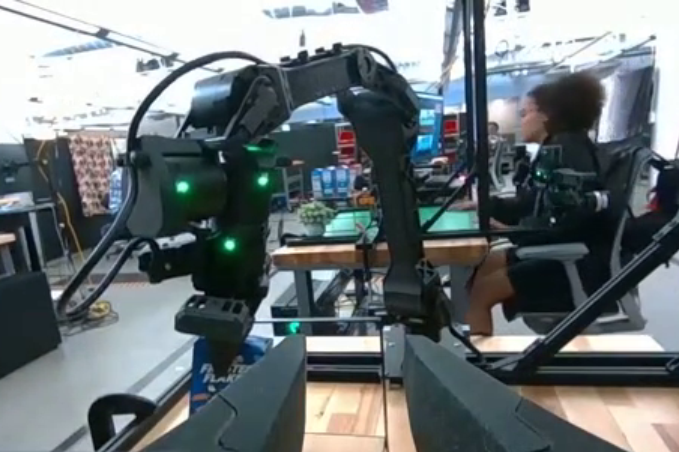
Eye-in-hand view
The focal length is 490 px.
What is the lateral distance, with direction, from the gripper tips to the blue cereal box @ x=202, y=368? [cm] Roughly is fine. Reply in plain English.
11 centimetres to the left to line up with the blue cereal box @ x=202, y=368.
What forward advance puts the fingertips level with the blue cereal box @ x=202, y=368? [cm] Roughly is fine. Tell me briefly.
Something like 28 centimetres.
vertical offset of the blue cereal box @ x=202, y=368 from the tool axis in the end effector's frame? [cm] Roughly is fine. Tell me briefly.
Estimate: 17 centimetres down.
